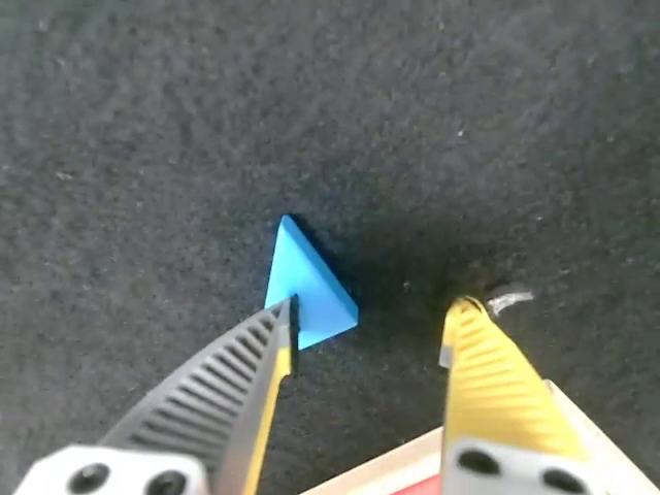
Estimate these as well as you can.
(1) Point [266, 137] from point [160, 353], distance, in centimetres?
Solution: About 8.1 centimetres, straight-line.
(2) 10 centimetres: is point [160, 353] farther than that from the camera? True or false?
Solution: True
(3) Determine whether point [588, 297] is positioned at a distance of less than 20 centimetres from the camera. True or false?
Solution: True
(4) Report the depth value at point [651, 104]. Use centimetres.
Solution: Roughly 9.4 centimetres.
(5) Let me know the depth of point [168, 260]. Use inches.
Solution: About 5.0 inches from the camera.
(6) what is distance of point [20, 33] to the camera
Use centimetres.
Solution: Approximately 9.6 centimetres.
